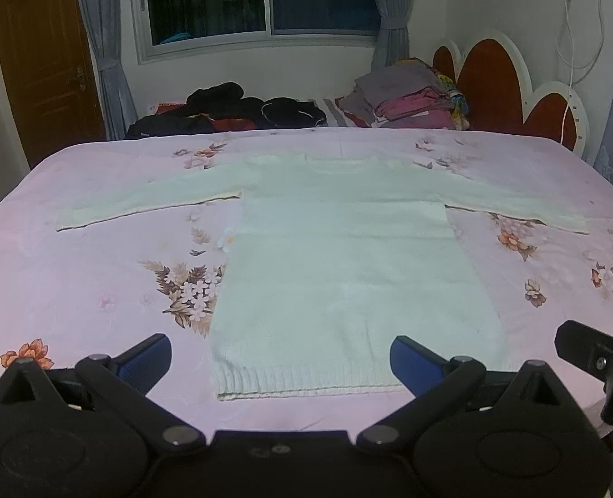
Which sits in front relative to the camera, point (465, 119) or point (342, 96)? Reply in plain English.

Comparing point (465, 119) and point (342, 96), the smaller distance from the camera belongs to point (465, 119).

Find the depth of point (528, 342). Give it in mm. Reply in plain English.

Seen from the camera, point (528, 342) lies at a depth of 367 mm.

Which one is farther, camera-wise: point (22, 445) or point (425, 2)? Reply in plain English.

In this photo, of point (22, 445) and point (425, 2), the more distant one is point (425, 2).

